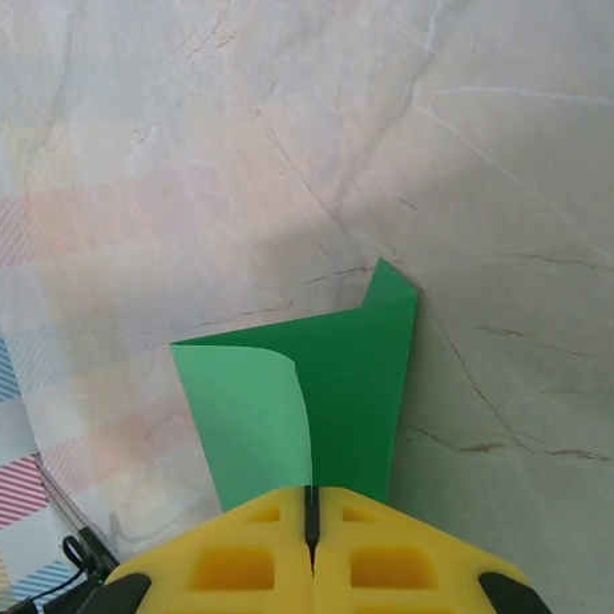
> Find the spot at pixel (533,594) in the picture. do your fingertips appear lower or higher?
In the picture, the fingertips appear higher than the spot at pixel (533,594).
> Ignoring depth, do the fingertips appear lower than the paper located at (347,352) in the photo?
Yes.
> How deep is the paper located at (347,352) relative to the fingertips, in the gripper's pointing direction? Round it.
I'd say 3 cm.
